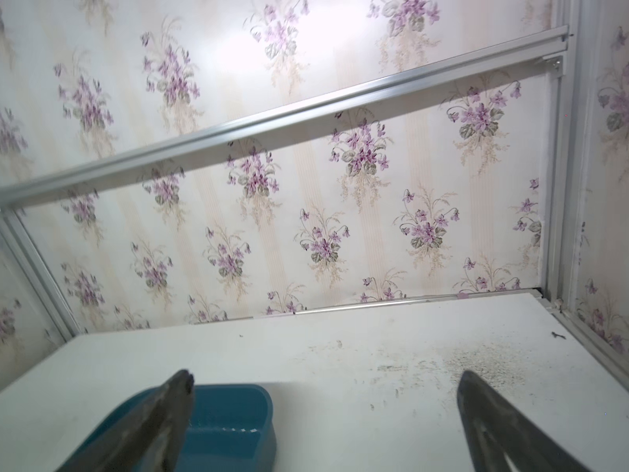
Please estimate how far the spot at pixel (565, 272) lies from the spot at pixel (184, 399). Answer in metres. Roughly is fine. 0.64
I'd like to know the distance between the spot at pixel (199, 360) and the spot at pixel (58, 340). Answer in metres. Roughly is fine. 0.54
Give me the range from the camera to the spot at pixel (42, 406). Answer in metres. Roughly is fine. 0.52
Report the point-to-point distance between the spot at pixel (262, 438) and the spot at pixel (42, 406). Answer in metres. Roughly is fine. 0.53
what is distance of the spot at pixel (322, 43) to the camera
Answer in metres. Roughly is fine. 0.47
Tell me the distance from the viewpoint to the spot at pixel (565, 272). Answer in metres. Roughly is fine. 0.48
